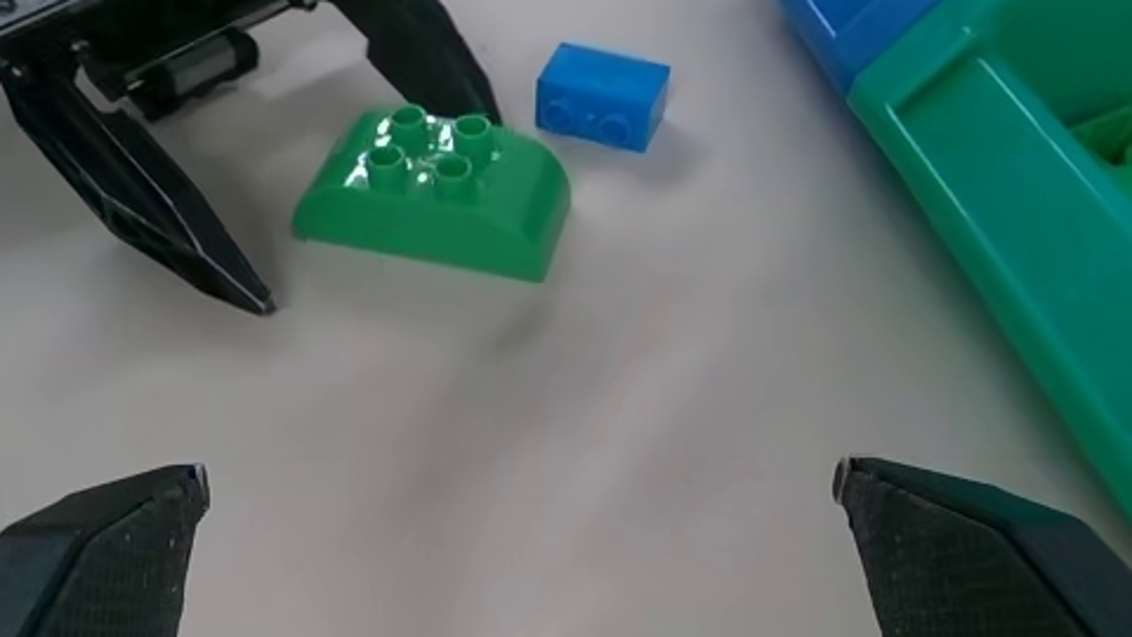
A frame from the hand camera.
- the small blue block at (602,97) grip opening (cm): 2.2
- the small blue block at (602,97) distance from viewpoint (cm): 23.4
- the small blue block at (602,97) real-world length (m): 0.032
